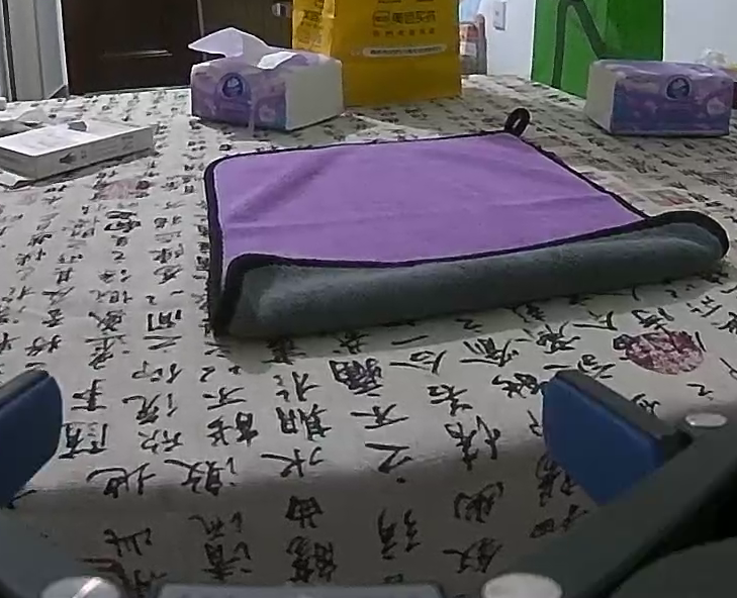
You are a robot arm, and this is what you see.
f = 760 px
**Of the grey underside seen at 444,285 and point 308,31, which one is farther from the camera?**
That's point 308,31.

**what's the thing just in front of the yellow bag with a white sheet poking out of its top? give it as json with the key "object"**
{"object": "tissue pack"}

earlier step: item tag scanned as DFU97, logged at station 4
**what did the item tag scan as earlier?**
it scanned as DFU97

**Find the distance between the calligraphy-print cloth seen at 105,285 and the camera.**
About 40.3 cm from the camera.

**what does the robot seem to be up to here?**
it looks like it's folding or unfolding a towel on the table.

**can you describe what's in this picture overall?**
a purple towel with a black border lies on a table covered in a cloth printed with chinese characters, its near edge turned up to show grey. behind it are two purple and white tissue packs, a yellow bag and a green bag, with a flat white box off to the left. two blue-padded gripper jaws show at the bottom corners.

